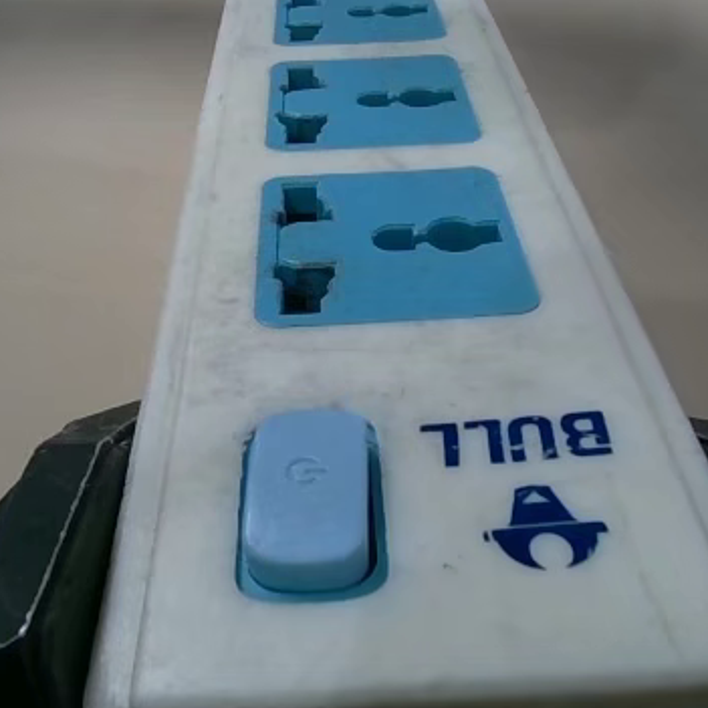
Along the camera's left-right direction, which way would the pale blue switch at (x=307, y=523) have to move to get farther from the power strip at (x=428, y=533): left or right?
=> left
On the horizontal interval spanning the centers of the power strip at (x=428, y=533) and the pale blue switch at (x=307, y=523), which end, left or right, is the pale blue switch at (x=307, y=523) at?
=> left
